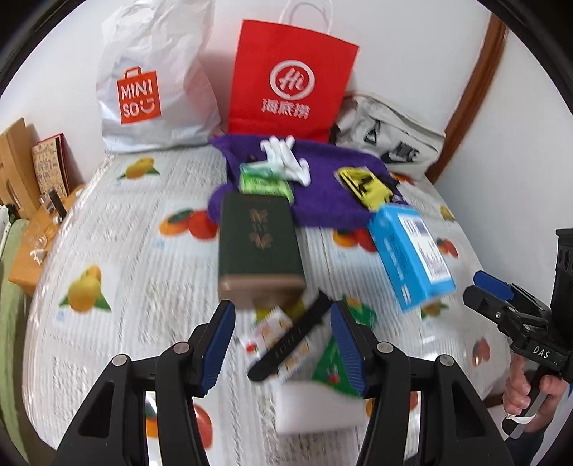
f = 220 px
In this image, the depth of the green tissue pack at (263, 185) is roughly 30 centimetres.
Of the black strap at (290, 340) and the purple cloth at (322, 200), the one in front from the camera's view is the black strap.
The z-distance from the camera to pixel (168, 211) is 28 centimetres.
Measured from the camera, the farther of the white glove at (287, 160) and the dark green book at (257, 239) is the white glove.
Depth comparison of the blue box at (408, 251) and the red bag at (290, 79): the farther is the red bag.
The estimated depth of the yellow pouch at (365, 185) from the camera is 37 centimetres.
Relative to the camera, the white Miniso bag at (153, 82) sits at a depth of 22 centimetres.
